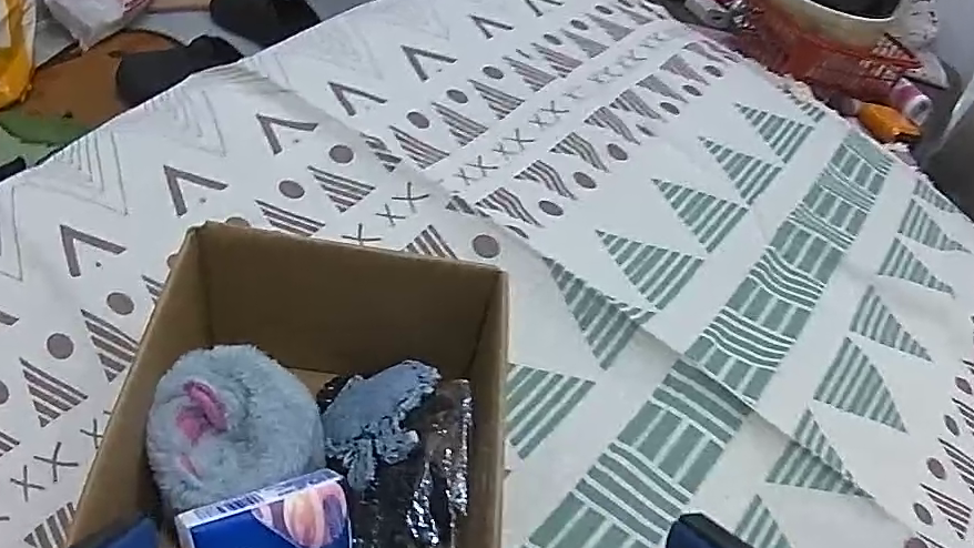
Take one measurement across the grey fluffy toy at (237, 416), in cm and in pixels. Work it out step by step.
Actual size ≈ 7.5 cm
Edges: (145, 444), (310, 394)
Apparent size = √((310 − 145)² + (444 − 394)²) = 172 px
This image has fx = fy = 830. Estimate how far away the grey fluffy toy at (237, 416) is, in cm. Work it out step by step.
Depth = focal length × actual size / apparent size = 830 × 7.5 / 172 = 36.2 cm
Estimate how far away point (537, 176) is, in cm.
58.7
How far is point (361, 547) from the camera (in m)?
0.34
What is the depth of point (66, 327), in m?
0.44
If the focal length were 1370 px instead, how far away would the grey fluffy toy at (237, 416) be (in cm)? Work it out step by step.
Depth = focal length × actual size / apparent size = 1370 × 7.5 / 172 = 59.7 cm
